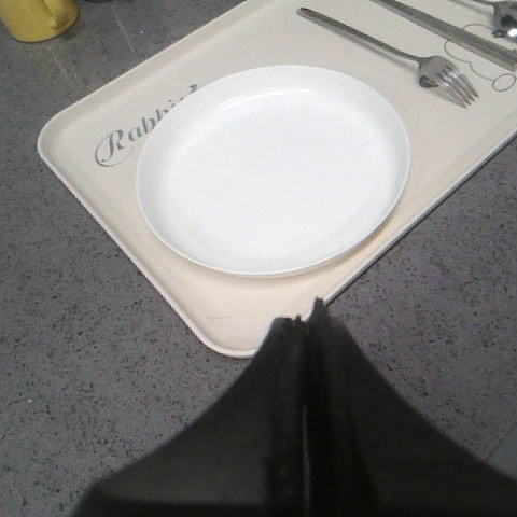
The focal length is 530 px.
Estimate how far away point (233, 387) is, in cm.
8.6
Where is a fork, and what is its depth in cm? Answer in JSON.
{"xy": [436, 72], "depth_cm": 40.9}
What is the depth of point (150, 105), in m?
0.425
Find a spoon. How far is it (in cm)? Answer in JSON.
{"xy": [516, 22], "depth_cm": 42.7}
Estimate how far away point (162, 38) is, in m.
0.478
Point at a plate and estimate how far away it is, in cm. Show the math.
Pixel: (277, 167)
Edges: (137, 170), (407, 170)
Apparent span = 407 - 137 = 270 px
Real span ≈ 18.1 cm
Distance from the camera = focal length · real span / apparent span = 530 · 18.1 / 270 = 35.5 cm
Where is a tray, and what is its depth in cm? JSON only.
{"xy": [89, 144], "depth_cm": 40.5}
